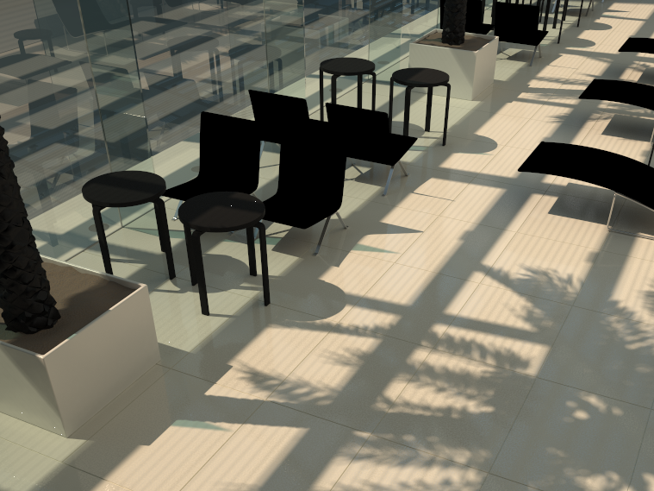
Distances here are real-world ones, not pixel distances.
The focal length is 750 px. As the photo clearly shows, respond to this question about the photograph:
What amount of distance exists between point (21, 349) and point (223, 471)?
144 centimetres

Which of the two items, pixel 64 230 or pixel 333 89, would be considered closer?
pixel 64 230

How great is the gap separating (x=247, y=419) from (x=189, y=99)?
4296 millimetres

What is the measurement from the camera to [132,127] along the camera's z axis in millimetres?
7058

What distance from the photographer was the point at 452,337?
19.3ft

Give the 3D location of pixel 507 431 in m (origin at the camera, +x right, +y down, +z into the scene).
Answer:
(1.22, 1.22, 4.88)

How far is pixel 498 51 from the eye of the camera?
13.7 m

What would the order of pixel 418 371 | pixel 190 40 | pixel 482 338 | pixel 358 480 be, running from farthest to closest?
pixel 190 40
pixel 482 338
pixel 418 371
pixel 358 480

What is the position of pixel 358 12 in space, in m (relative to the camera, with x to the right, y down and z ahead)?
(0.45, -3.17, 11.39)

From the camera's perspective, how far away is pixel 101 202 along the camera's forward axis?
6293 millimetres

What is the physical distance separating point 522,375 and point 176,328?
8.96ft

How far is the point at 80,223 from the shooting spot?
23.5ft

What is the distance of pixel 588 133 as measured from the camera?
10081 mm

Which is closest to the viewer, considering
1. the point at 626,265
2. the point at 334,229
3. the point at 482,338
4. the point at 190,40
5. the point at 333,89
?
the point at 482,338

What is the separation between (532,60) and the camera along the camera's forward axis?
12872mm

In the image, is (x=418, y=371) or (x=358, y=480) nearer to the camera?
(x=358, y=480)

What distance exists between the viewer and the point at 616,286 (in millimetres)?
6602

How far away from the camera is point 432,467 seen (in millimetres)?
4578

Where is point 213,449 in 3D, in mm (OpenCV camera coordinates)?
(-744, 1304, 4757)

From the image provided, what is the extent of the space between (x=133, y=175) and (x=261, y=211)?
135cm

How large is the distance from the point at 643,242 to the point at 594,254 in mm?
605

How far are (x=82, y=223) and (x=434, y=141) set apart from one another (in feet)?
15.1

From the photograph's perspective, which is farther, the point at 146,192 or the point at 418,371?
the point at 146,192
